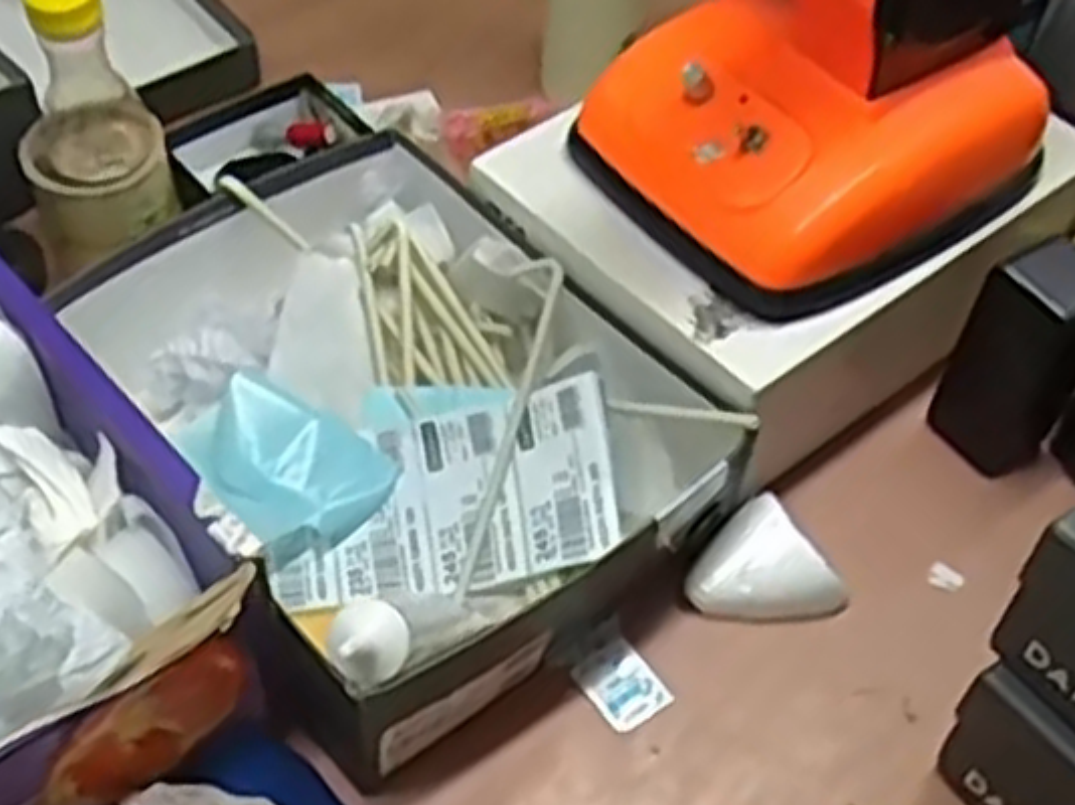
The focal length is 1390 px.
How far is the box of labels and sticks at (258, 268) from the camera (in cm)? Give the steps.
Edges: (194, 208), (533, 674)
Real size: about 31.3 cm
Apparent size = sqrt((533 - 194)^2 + (674 - 208)^2) = 576 px
Distance from the camera = focal length * real size / apparent size = 1390 * 31.3 / 576 = 75.5 cm
